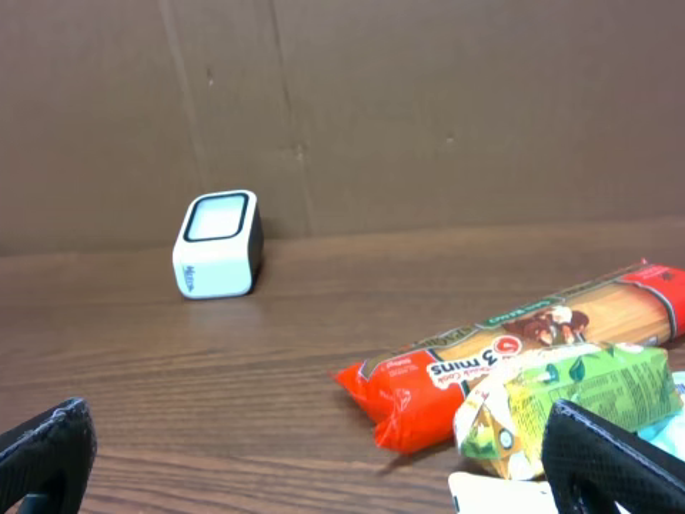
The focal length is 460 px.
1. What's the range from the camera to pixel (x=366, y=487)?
292 mm.
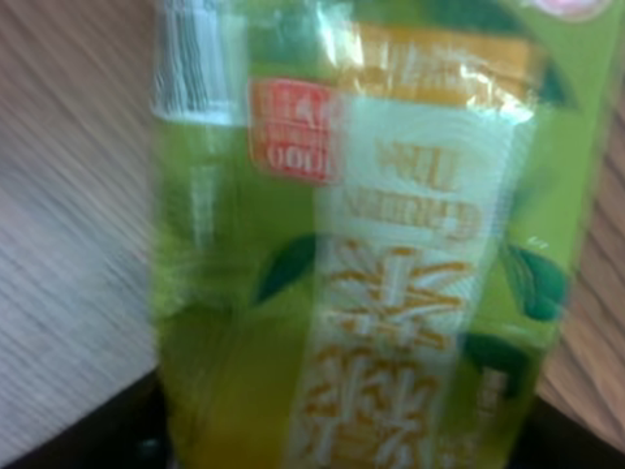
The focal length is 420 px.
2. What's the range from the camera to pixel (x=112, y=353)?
104 mm.
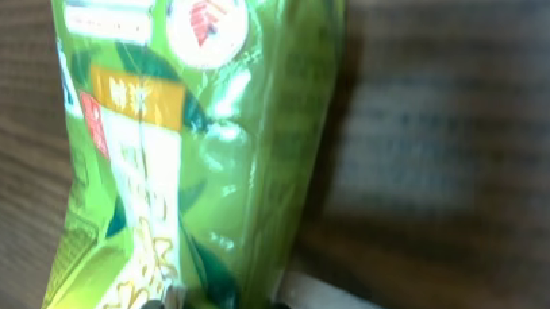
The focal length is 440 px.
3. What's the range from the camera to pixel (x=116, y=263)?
103 mm.
